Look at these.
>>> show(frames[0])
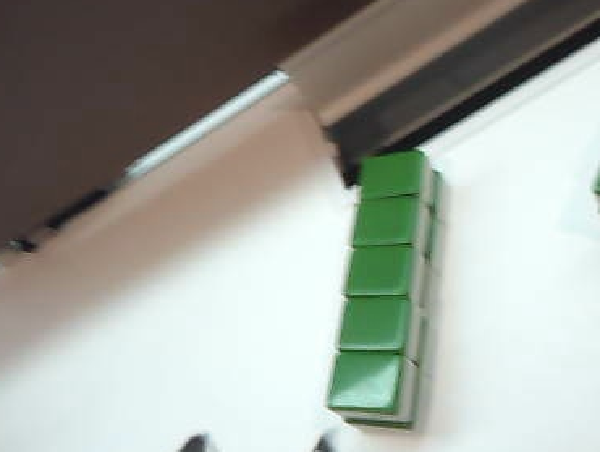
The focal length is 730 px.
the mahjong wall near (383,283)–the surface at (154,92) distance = 25.2 cm
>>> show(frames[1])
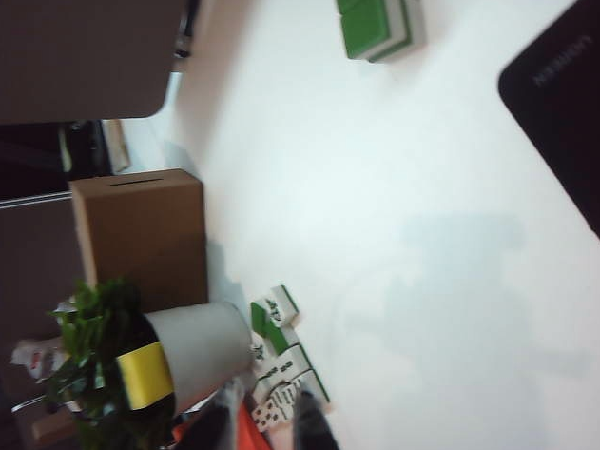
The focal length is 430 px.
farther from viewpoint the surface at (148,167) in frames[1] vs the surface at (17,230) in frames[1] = the surface at (17,230) in frames[1]
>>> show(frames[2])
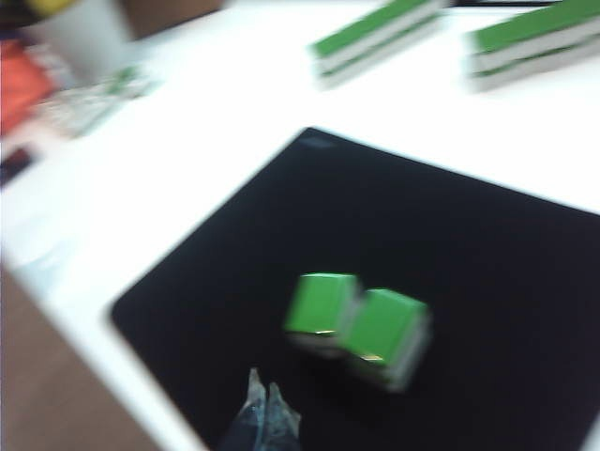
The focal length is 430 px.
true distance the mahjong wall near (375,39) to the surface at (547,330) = 37.8 cm
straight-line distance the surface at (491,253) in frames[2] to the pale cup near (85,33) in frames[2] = 74.2 cm
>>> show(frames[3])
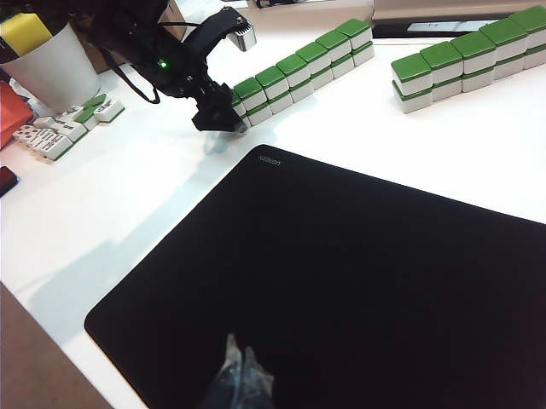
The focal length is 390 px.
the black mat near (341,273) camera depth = 32.9 cm
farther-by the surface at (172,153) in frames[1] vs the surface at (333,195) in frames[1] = 33.5 cm
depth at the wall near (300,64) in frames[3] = 51.6 cm
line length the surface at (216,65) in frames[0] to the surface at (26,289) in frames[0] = 27.7 cm
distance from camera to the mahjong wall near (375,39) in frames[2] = 50.4 cm
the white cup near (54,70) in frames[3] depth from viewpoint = 73.5 cm
